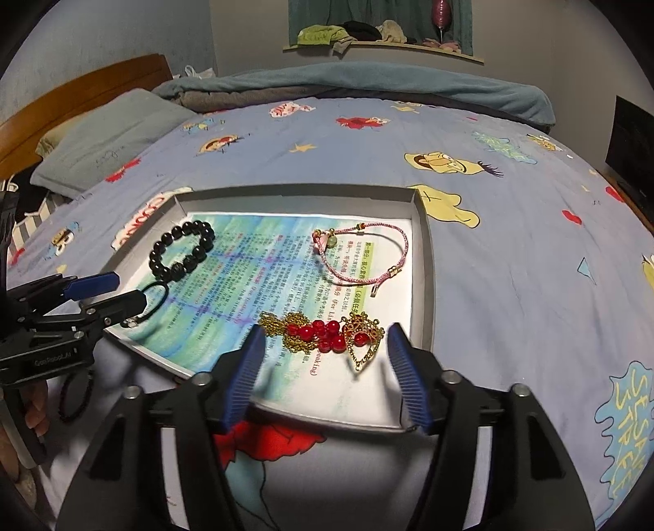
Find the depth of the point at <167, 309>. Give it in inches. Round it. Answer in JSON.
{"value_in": 7}
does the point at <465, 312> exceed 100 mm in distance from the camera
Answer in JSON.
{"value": true}
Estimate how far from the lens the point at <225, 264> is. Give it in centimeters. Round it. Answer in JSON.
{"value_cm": 22}
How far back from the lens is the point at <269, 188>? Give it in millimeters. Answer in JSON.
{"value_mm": 244}
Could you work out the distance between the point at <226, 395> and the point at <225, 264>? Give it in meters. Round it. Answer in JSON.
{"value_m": 0.17}
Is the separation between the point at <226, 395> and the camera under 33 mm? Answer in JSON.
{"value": false}
